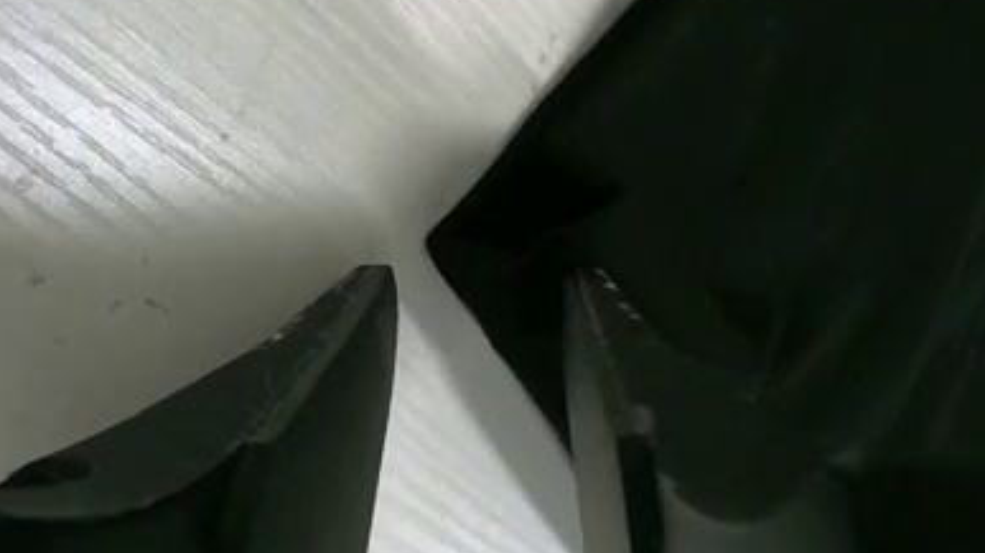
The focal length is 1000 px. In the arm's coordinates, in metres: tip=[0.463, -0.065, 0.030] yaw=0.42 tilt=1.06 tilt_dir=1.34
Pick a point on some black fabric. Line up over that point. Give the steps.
Black fabric: pixel (887, 151)
Where the gripper would land: (412, 277)
Gap right in the image ~ 0.154 m
Gap up in the image ~ 0.010 m
Image right, in the arm's axes = (cos(yaw), sin(yaw)) = (cos(0.42), sin(0.42)) = (0.913, 0.408)
Image up, in the arm's axes = (-sin(yaw), cos(yaw)) = (-0.408, 0.913)
Move = gap right * image right + gap up * image up = 0.154 * (0.913, 0.408) + 0.010 * (-0.408, 0.913) = (0.137, 0.072) m
Goal = tip + move = (0.463, -0.065) + (0.137, 0.072) = (0.600, 0.007) m
Length of the move = sqrt(0.137**2 + 0.072**2) = 0.155 m
Lined up to begin with (within 0.02 m)? 0.155 >= 0.02, so no
